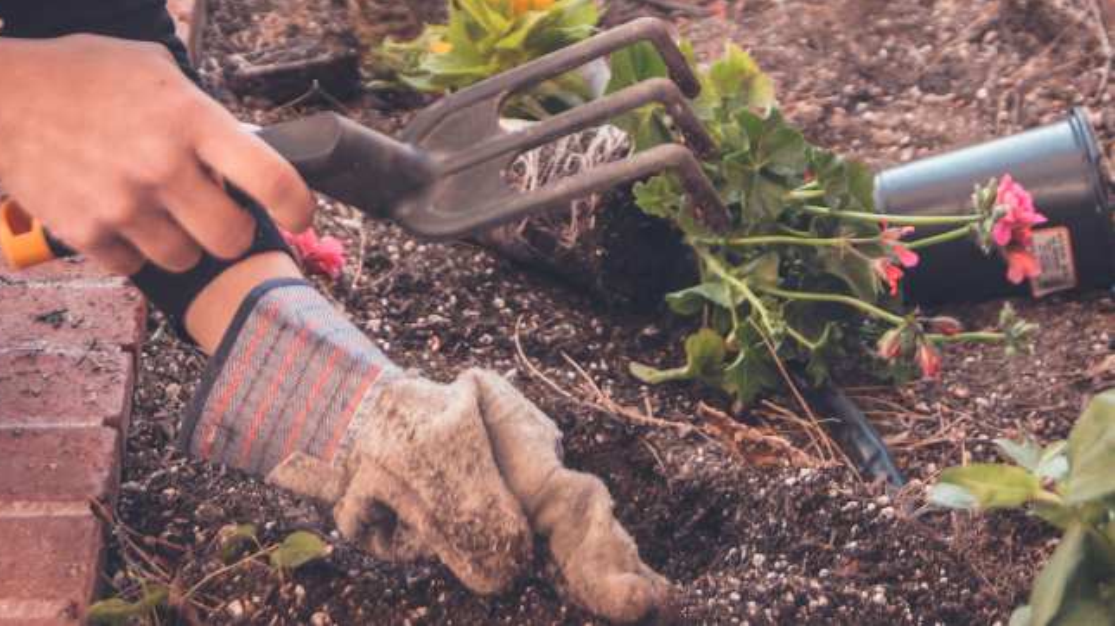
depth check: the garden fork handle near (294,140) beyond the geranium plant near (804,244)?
No
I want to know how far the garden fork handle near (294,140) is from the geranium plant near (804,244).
31.5 centimeters
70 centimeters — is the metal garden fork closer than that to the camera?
No
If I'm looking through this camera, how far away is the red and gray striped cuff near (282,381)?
101.5 centimeters
